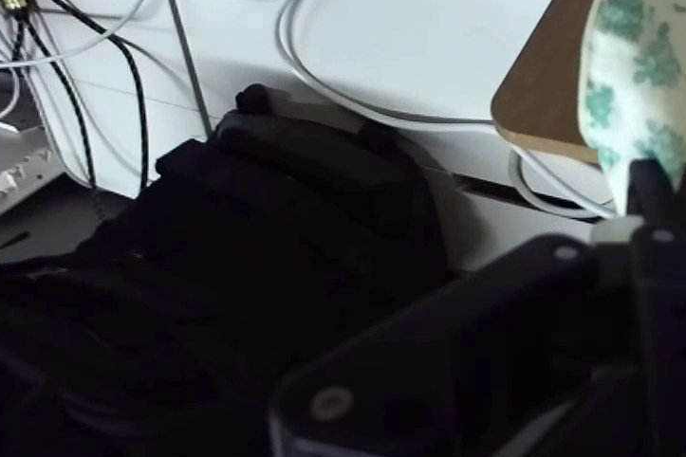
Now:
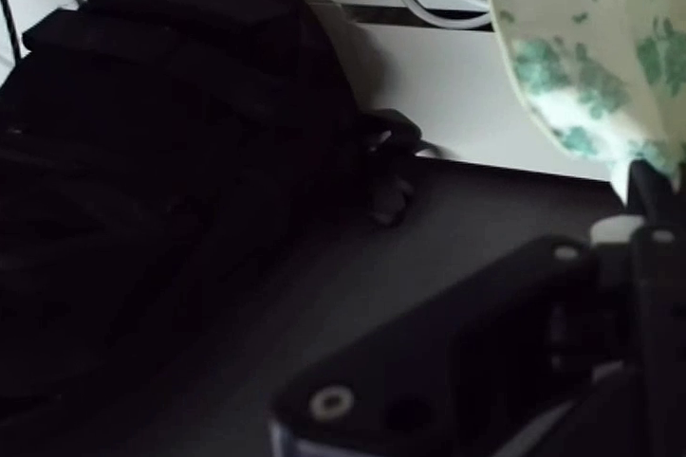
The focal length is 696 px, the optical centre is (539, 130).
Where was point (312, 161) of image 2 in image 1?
hidden
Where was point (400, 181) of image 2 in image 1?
hidden
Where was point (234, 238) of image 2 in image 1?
hidden
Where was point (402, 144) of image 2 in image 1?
hidden
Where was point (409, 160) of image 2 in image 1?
hidden
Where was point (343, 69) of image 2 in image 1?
[441, 229]
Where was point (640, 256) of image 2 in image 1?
on the gripper
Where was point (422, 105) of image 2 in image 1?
hidden
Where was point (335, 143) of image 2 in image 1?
hidden
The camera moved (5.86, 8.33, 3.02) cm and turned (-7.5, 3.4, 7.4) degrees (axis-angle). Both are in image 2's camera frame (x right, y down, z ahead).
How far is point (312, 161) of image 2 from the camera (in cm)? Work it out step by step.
Same point in image 1: hidden, so can't triangulate
Depth by eye: about 61.8 cm
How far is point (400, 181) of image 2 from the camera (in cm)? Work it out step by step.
Same point in image 1: hidden, so can't triangulate
Depth by eye: about 70.8 cm
